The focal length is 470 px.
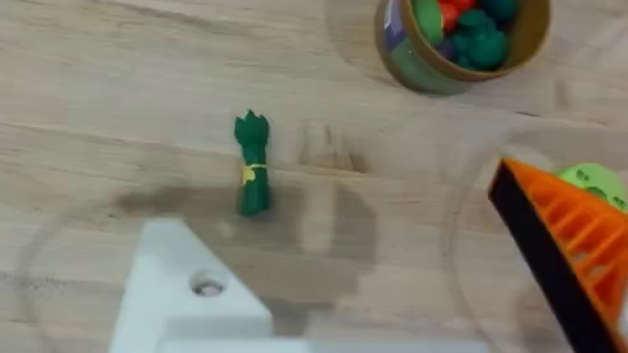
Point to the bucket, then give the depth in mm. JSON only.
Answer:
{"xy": [461, 12], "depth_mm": 499}

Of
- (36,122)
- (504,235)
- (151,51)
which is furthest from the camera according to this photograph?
(504,235)

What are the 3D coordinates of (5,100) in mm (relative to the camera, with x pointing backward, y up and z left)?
(-444, 75, 305)

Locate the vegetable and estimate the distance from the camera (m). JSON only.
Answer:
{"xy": [253, 164], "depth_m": 0.467}

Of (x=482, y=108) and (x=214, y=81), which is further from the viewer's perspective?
(x=482, y=108)

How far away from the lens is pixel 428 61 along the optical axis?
471 millimetres

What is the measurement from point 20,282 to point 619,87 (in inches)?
27.42

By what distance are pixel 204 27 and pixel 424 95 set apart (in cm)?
25.6

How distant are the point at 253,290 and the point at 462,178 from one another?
0.258m

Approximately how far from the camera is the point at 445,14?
49.7 cm

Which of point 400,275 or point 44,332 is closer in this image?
point 44,332

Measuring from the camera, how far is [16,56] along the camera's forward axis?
17.91 inches

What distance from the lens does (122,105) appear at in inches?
18.45

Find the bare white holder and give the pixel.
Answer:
[184,317]

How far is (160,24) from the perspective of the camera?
0.497 m

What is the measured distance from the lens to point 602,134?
0.587 metres

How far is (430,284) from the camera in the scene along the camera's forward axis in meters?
0.503

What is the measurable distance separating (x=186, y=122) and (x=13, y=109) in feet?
0.554

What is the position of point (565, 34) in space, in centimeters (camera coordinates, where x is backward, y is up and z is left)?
(-60.4, 17.3, -30.3)

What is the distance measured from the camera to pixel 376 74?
1.767ft
